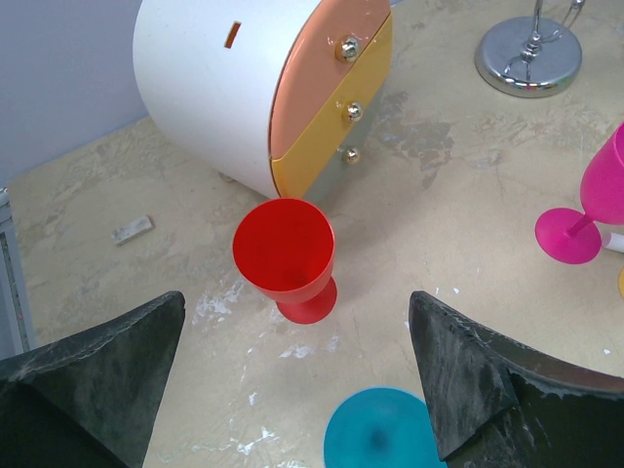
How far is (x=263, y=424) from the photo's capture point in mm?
407

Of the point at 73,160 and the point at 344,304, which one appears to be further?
the point at 73,160

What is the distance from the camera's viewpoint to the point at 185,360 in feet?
1.451

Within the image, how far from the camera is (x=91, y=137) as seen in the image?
0.596 m

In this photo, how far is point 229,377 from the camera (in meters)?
0.429

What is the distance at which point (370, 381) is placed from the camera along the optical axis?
0.415 meters

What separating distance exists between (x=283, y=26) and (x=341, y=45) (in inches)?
2.27

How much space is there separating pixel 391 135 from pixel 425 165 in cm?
6.9

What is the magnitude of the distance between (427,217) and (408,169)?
78 millimetres

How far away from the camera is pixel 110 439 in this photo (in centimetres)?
9.5

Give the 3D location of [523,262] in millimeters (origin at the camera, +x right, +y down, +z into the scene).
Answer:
(248, 31, 453)

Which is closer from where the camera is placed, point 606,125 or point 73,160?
point 606,125

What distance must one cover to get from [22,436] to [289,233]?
0.294 m

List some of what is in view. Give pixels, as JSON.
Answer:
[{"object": "pink glass", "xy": [567, 236]}, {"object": "teal glass", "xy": [375, 431]}]

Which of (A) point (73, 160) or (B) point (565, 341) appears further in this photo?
(A) point (73, 160)

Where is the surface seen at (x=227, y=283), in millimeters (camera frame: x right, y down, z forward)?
(-112, 58, 476)

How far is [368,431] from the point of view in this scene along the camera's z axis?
1.020 feet

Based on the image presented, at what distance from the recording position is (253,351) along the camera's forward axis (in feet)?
1.442
